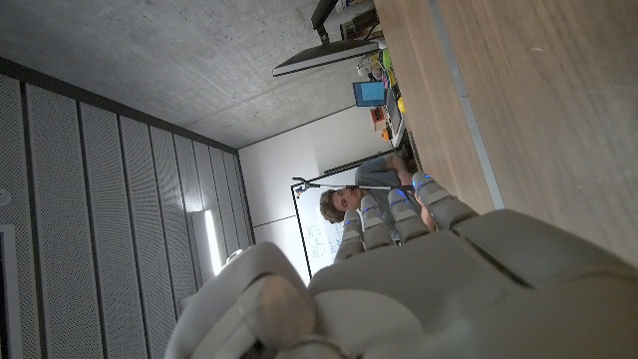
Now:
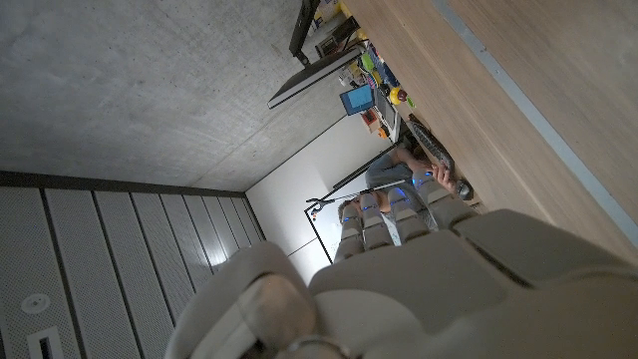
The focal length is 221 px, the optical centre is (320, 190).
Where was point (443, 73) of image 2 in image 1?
[433, 102]
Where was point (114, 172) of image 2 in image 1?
[104, 88]
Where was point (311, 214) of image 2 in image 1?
[296, 192]
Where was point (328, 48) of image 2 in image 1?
[352, 31]
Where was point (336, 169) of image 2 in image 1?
[332, 155]
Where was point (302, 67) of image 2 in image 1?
[320, 42]
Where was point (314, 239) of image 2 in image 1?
[293, 216]
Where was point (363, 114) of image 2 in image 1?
[372, 109]
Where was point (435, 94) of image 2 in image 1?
[424, 119]
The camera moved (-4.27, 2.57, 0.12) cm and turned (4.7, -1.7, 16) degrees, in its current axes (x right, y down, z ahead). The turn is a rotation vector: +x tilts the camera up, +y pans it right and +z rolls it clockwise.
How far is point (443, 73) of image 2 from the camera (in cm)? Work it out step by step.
Match in image 1: (433, 102)
Lens distortion: small, but non-square pixels can throw off triangulation
Estimated depth ≈ 33.4 cm
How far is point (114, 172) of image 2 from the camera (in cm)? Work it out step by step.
Match in image 1: (104, 88)
Lens distortion: small, but non-square pixels can throw off triangulation
Estimated depth ≈ 137.6 cm
